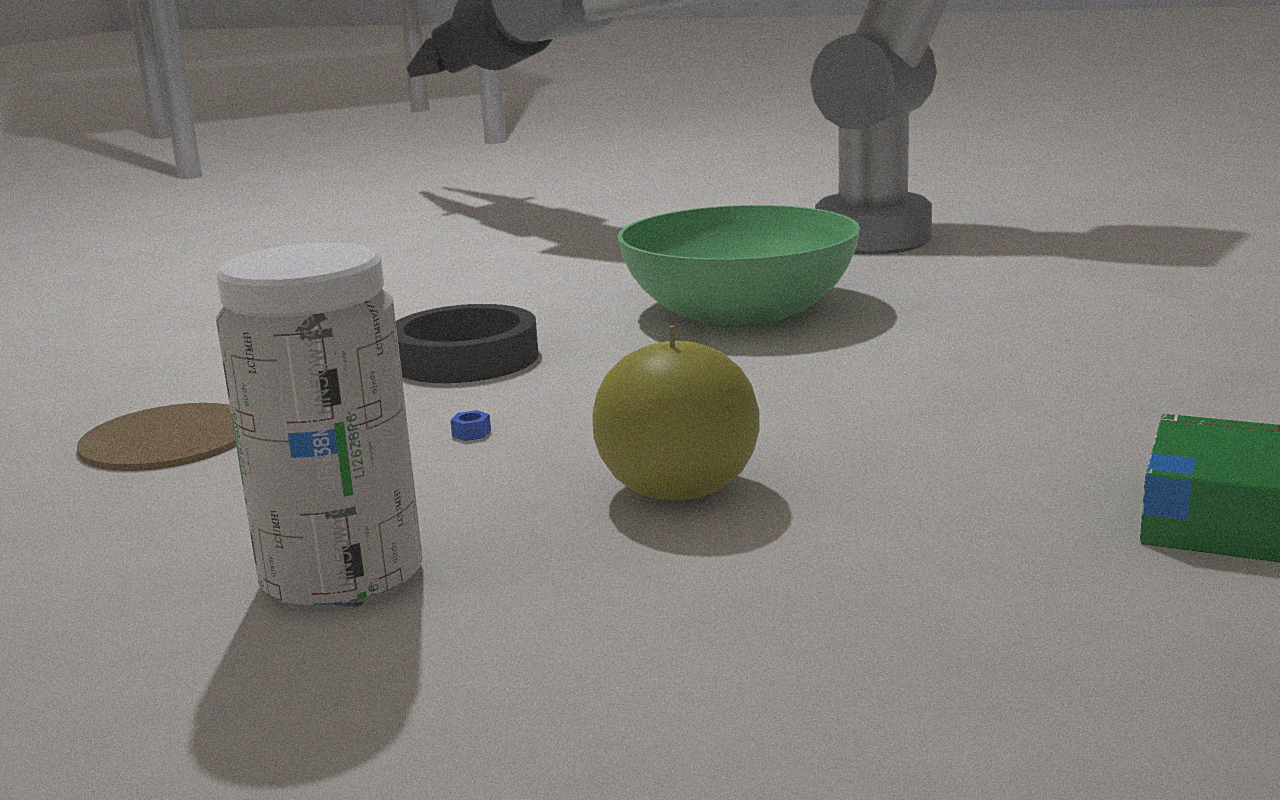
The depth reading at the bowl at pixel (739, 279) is 87 cm.
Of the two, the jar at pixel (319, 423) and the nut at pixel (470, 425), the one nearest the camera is the jar.
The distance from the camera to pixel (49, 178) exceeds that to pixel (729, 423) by 103 cm.
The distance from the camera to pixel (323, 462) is 54 cm.
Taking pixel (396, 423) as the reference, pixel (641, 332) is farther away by 36 cm.
